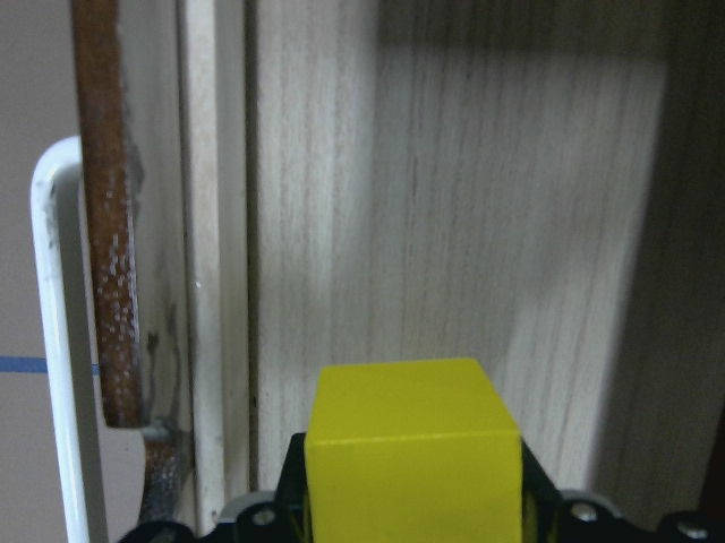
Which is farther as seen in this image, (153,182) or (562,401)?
(562,401)

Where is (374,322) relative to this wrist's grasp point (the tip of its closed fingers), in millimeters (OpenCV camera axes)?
(-9, -40, 29)

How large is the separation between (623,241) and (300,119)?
120 millimetres

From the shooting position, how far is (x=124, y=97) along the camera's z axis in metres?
0.10

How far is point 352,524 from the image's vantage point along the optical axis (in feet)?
0.41

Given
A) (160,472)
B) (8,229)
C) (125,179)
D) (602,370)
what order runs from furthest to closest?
1. (8,229)
2. (602,370)
3. (160,472)
4. (125,179)

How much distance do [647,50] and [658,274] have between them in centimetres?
7.7

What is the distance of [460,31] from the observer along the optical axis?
167 millimetres

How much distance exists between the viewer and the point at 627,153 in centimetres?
17.9

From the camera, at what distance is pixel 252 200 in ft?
0.58

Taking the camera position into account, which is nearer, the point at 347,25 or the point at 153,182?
the point at 153,182

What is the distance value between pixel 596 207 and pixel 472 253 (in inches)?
1.79

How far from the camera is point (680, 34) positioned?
0.17 metres

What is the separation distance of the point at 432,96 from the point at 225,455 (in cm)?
13.1

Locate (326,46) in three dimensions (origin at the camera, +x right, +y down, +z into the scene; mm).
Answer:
(-12, -72, 167)

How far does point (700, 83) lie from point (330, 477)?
6.74 inches

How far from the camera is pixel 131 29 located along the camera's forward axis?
10.3 cm

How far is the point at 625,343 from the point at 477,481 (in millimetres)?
102

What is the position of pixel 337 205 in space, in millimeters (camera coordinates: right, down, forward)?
(-10, -23, 179)

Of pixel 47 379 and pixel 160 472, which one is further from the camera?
pixel 47 379

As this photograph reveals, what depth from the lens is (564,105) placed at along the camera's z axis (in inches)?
6.85

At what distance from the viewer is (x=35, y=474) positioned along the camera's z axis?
332 mm

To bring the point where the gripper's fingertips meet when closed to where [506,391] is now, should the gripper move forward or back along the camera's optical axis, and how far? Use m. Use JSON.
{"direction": "forward", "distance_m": 0.038}

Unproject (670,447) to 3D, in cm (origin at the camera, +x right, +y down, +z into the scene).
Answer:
(12.0, 6.9, 20.7)

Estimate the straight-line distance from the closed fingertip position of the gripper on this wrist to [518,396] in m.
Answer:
0.06

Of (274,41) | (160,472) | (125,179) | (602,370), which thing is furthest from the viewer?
(602,370)

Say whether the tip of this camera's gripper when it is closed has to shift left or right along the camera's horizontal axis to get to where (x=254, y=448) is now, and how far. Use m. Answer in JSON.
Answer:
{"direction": "left", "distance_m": 0.055}
